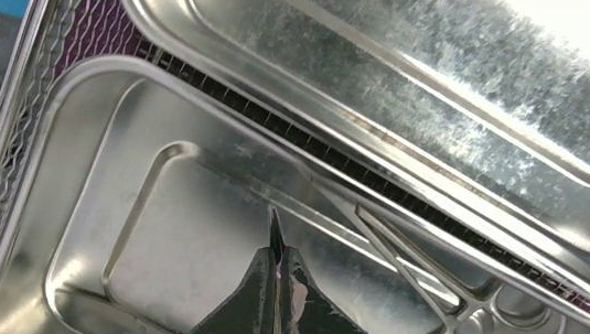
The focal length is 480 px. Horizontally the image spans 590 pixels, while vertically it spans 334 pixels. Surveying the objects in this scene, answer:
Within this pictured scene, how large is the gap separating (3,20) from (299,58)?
0.436ft

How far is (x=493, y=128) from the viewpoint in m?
0.195

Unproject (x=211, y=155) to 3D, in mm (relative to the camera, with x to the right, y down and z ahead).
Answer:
(-37, -5, 211)

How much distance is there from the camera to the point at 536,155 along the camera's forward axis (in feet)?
0.643

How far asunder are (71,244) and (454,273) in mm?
182

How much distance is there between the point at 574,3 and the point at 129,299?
0.753ft

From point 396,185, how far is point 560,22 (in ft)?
0.299

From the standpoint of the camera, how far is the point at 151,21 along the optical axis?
15.5 centimetres

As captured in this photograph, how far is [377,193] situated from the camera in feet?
0.529

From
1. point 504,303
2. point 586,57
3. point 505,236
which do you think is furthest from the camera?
point 504,303

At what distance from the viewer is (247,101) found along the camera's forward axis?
0.522 feet

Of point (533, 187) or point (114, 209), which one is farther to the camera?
point (114, 209)

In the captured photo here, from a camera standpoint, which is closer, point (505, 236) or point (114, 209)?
point (505, 236)

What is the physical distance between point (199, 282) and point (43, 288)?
7.9cm

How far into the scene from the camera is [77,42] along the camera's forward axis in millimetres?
167

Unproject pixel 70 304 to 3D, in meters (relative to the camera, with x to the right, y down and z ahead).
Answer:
(-0.114, 0.070, 0.235)

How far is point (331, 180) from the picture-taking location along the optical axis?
16.2 centimetres

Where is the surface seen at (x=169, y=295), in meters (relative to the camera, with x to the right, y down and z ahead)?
(-0.062, 0.063, 0.229)

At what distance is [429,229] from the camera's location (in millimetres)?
164

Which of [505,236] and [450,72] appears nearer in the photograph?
[505,236]

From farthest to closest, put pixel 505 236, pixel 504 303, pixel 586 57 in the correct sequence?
pixel 504 303, pixel 586 57, pixel 505 236

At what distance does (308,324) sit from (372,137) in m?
0.121

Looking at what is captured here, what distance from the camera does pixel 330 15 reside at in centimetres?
19.1
